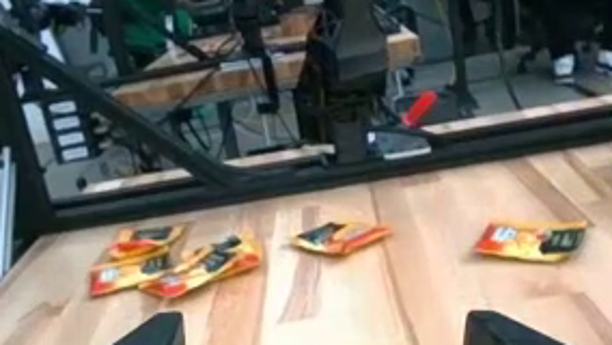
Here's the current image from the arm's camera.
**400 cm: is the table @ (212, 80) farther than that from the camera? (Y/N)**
N.

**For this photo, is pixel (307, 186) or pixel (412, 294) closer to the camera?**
Pixel (412, 294).

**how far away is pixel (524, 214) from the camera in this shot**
~62 cm.

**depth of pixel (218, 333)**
~51 cm.

